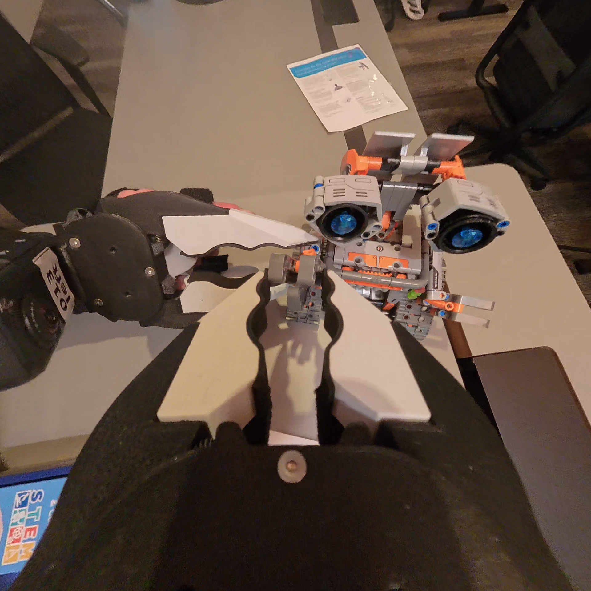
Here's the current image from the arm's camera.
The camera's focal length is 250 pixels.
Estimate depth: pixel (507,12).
Depth: 2073 millimetres.

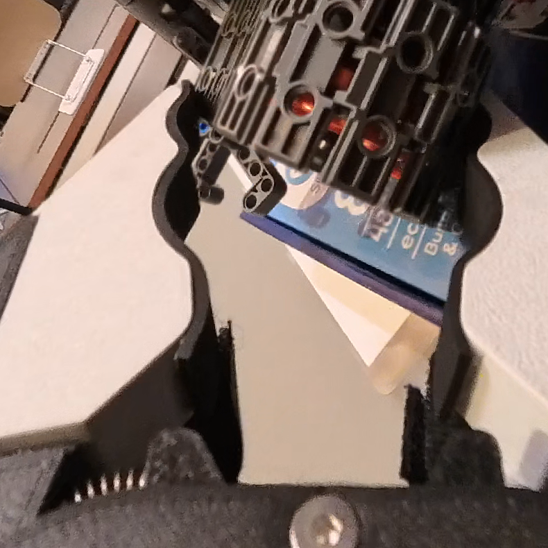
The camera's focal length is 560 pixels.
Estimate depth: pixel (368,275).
Depth: 212 millimetres.

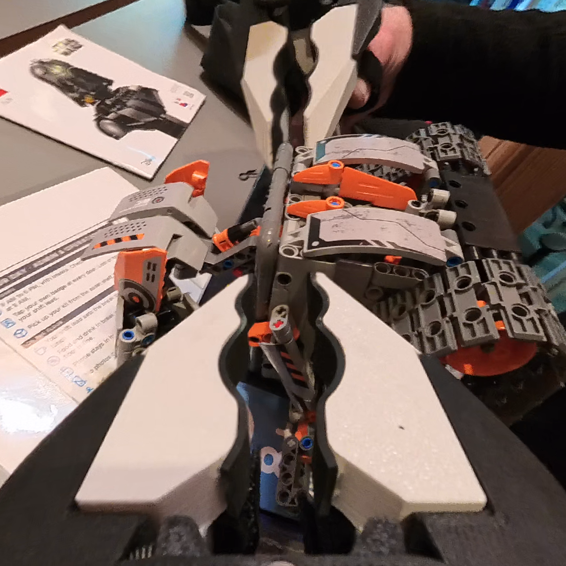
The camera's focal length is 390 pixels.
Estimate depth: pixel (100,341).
Depth: 254 millimetres.

